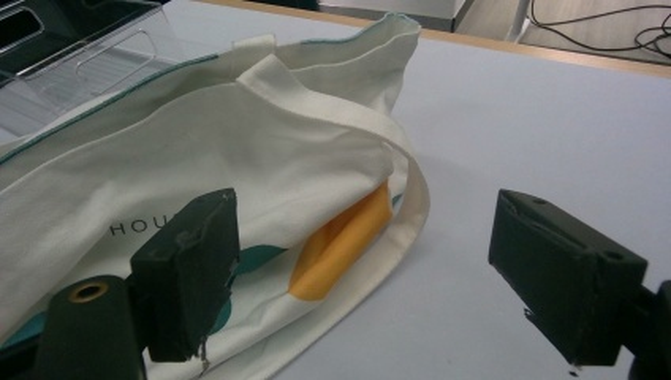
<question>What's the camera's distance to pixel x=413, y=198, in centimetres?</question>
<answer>22</answer>
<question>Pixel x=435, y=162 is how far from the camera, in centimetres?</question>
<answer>28</answer>
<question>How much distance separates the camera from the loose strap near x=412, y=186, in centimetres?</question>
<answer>21</answer>
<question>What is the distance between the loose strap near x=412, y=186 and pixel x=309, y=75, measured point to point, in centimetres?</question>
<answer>9</answer>
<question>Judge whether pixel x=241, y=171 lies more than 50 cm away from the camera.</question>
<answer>no</answer>
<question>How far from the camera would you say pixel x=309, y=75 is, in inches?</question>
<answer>8</answer>
